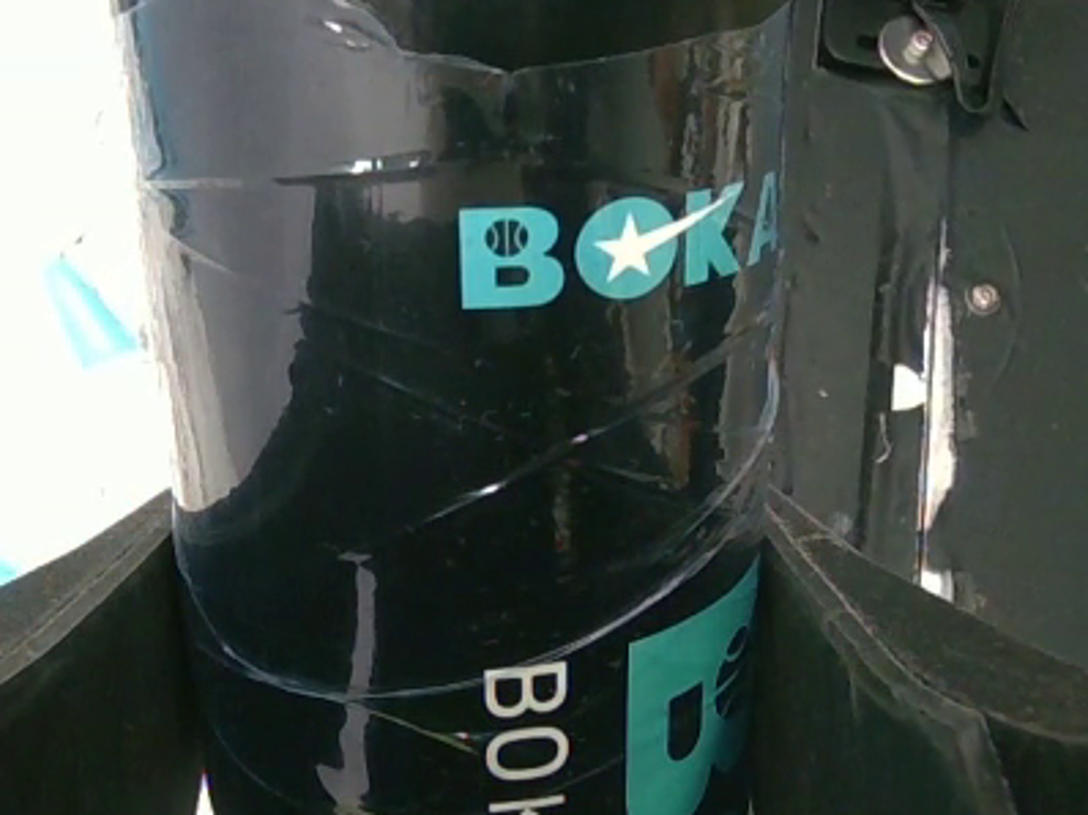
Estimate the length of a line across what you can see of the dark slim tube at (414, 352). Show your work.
True size ~ 5.5 cm
Edge pixels: (162, 352), (772, 352)
Apparent size = 772 - 162 = 610 px
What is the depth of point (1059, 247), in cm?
37.4
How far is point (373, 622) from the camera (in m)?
0.090
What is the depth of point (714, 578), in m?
0.099
